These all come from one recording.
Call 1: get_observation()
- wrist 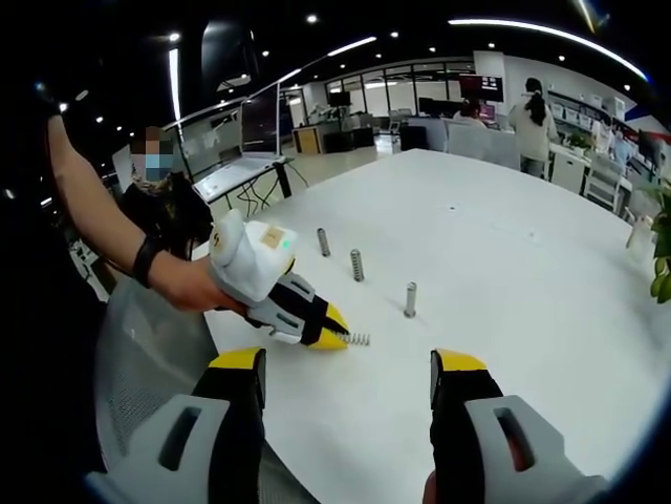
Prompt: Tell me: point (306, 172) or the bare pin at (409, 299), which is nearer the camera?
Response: bare pin at (409, 299)

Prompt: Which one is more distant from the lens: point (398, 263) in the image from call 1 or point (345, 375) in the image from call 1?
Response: point (398, 263) in the image from call 1

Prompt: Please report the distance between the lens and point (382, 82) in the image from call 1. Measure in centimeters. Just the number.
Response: 456.1

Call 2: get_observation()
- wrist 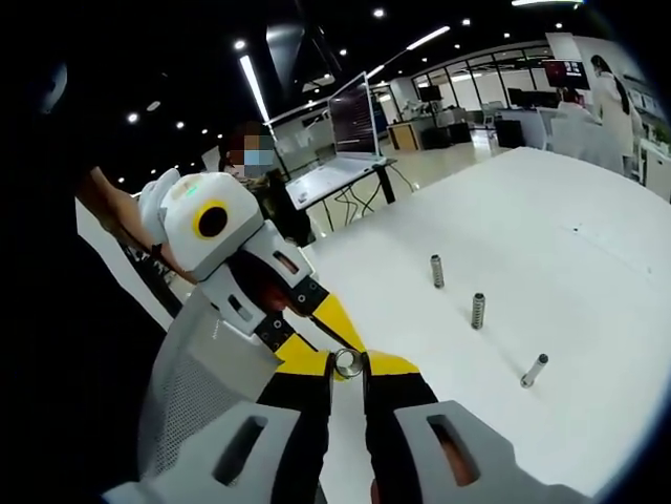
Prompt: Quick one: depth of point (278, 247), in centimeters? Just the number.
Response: 17.1

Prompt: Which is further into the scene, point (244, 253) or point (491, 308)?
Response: point (491, 308)

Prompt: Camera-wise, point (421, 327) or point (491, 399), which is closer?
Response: point (491, 399)

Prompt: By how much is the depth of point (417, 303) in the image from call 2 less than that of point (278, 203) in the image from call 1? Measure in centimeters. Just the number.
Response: 39.3

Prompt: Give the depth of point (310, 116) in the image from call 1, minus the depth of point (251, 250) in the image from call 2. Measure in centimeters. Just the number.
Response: 450.4

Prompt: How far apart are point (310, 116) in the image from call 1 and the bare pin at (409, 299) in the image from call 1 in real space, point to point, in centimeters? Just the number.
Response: 571.7

